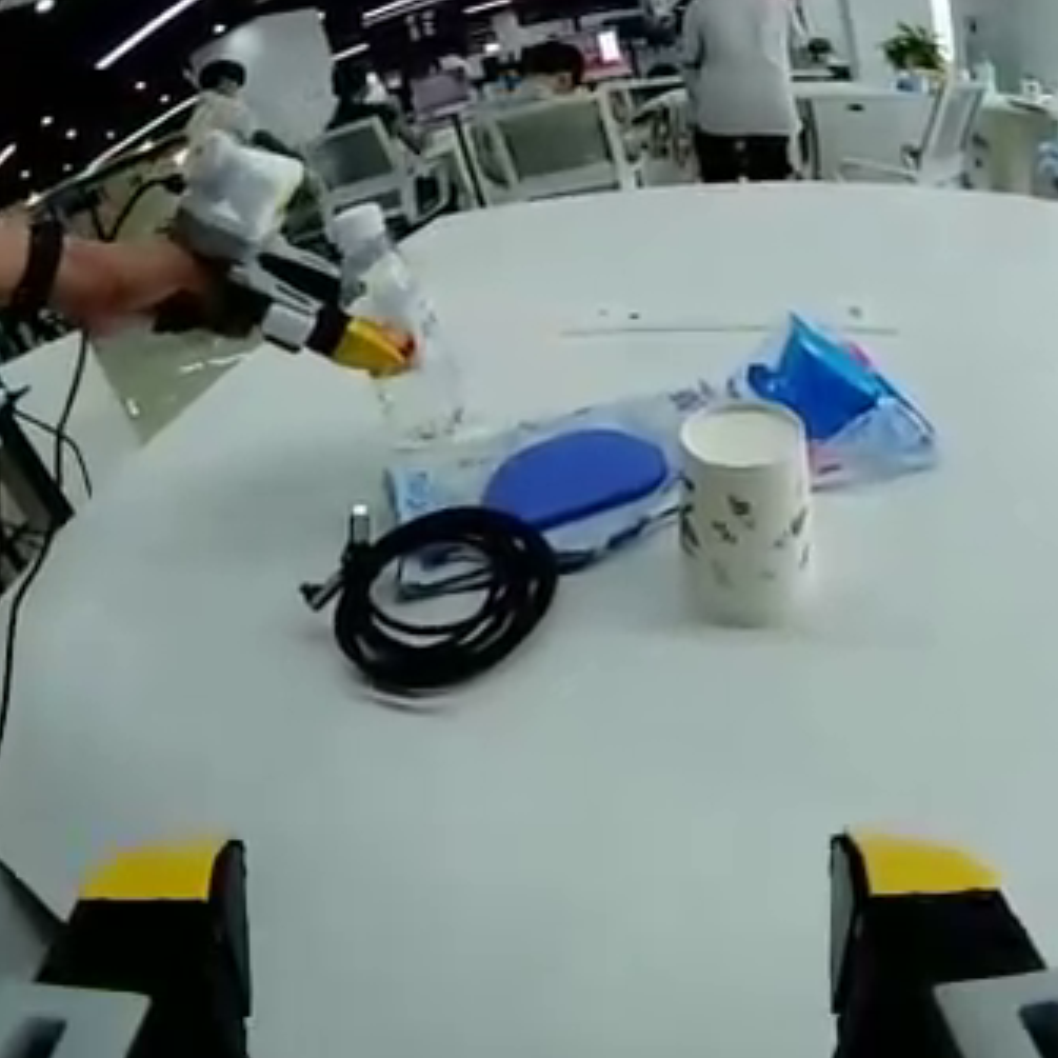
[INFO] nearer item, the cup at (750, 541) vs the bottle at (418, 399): The cup.
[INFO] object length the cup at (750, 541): 9.4 cm.
